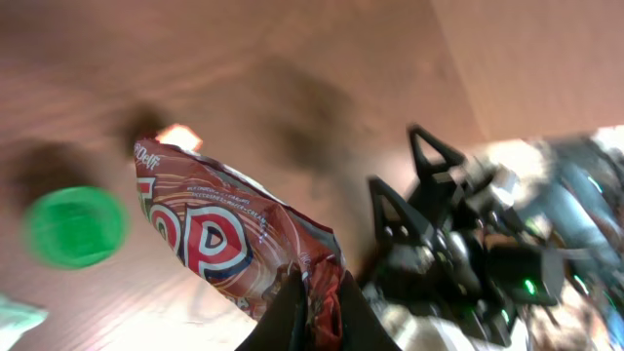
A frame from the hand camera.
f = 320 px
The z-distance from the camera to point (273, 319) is 65 millimetres.
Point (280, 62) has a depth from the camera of 490 millimetres.
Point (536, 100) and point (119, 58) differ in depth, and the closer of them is point (119, 58).
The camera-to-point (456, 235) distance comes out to 363 millimetres.
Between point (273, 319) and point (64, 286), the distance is 349 millimetres.
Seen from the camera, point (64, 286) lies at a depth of 309 millimetres.
